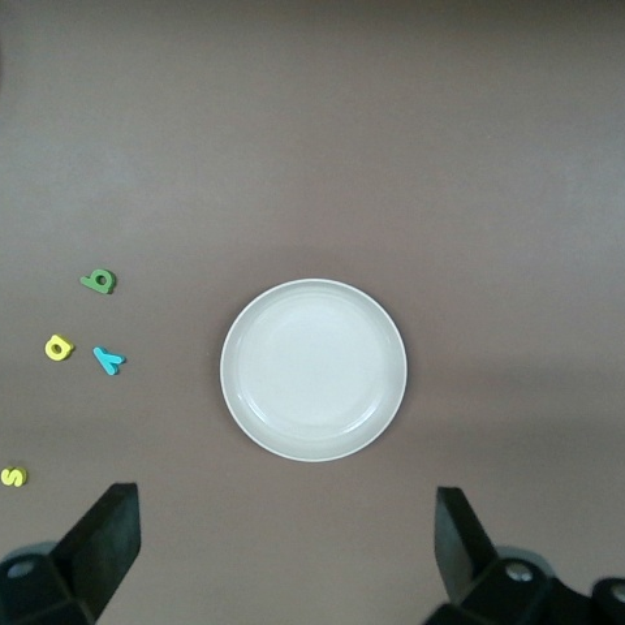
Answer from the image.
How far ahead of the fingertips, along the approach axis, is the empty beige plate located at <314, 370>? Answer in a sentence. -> Looking down the gripper's axis, the fingertips are behind the empty beige plate located at <314, 370> by 15.3in.
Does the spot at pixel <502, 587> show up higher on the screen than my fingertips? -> No.
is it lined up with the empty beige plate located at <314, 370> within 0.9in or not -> no
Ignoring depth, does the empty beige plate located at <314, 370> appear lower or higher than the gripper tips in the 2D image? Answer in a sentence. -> In the 2D image, the empty beige plate located at <314, 370> appears higher than the gripper tips.
